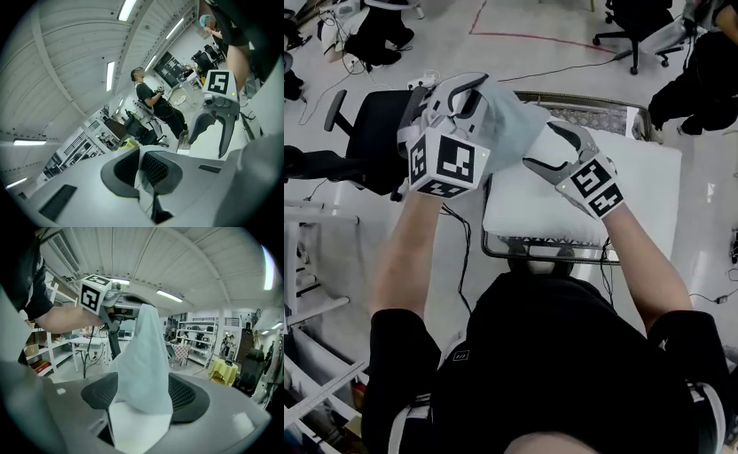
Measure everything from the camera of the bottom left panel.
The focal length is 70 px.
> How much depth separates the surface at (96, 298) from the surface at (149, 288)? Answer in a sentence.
The gap is 6.5 ft.
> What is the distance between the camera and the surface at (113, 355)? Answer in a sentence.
It's about 2.4 ft away.
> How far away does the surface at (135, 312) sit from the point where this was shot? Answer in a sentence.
The surface at (135, 312) sits about 0.5 ft away.
